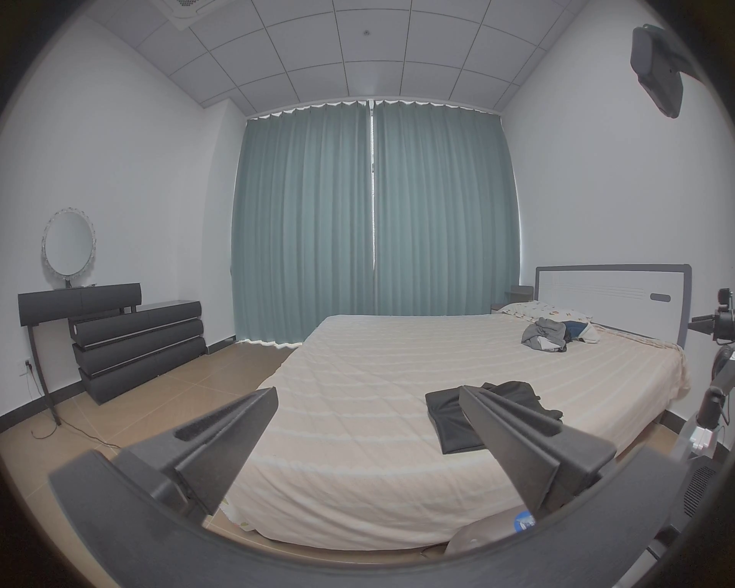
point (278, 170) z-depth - 6.4 ft
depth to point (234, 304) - 6.8 ft
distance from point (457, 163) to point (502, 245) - 3.4 ft
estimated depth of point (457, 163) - 6.0 ft
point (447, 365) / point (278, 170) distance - 8.1 ft
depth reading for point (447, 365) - 2.3 ft
